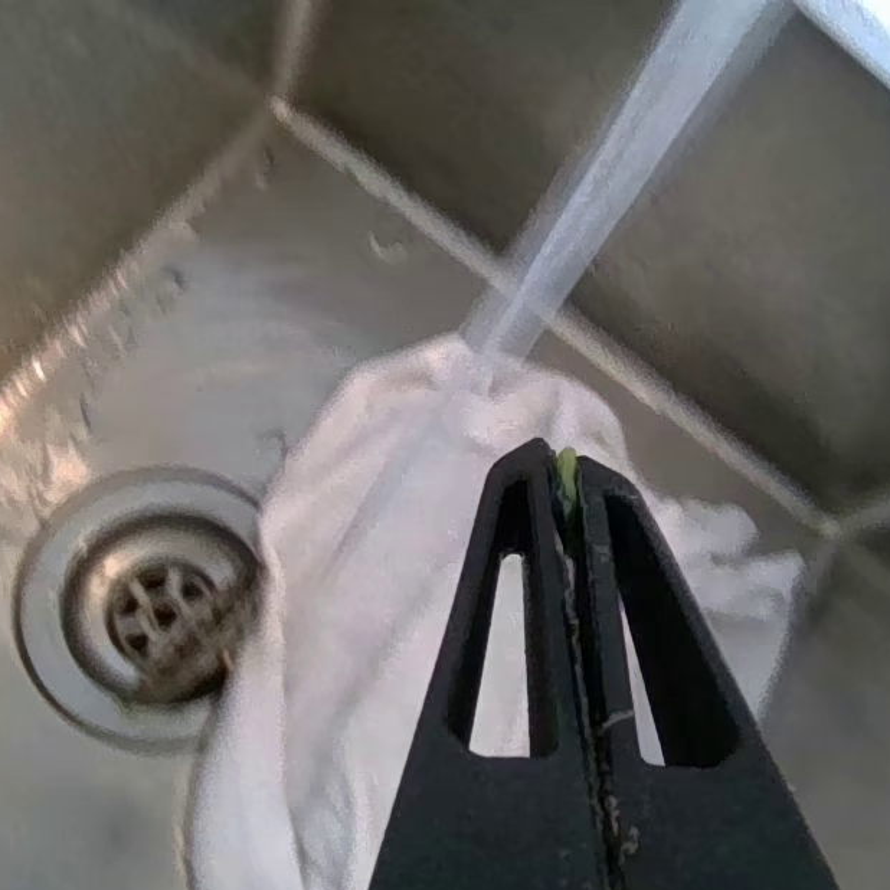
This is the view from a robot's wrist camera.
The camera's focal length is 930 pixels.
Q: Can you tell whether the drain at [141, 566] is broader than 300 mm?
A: no
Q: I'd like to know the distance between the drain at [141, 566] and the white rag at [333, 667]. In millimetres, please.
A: around 99 mm
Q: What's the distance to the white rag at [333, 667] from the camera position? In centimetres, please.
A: around 42.9 cm
